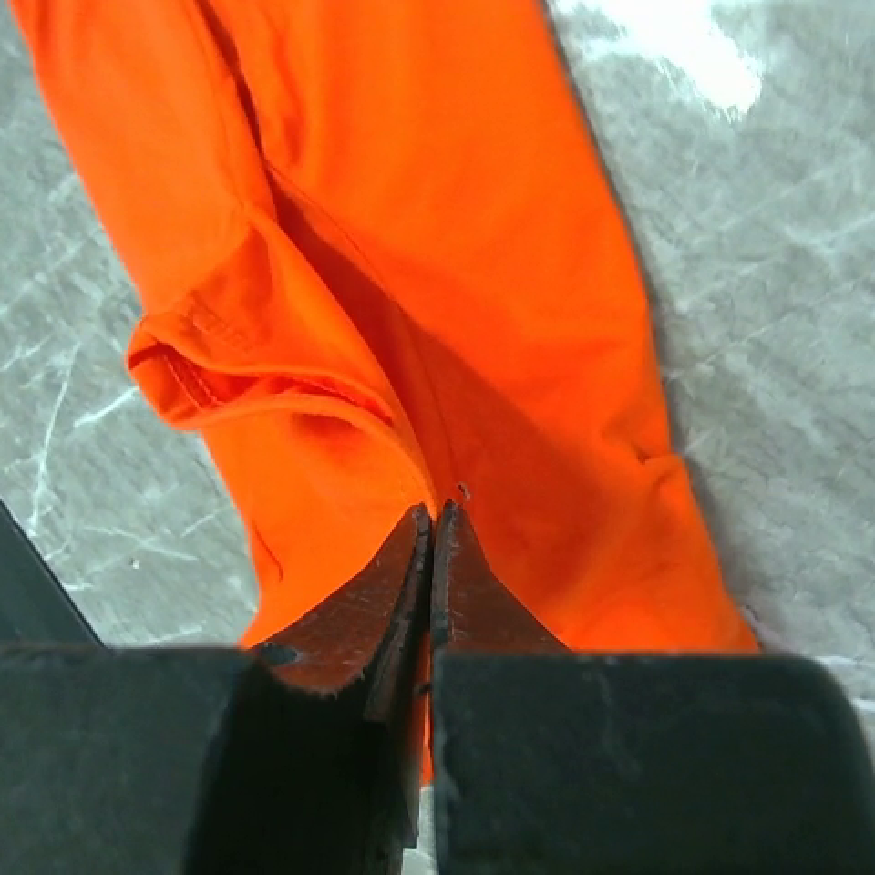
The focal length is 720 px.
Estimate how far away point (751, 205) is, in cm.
20.7
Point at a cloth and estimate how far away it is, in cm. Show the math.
Location: (352, 199)
Endpoints: (148, 400), (631, 244)
Span in pixels = √((631 - 148)² + (400 - 244)²) = 508 px
Real span ≈ 16.8 cm
Distance = focal length × real span / span in pixels = 720 × 16.8 / 508 = 23.8 cm
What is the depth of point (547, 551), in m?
0.24
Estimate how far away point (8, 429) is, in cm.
42.9
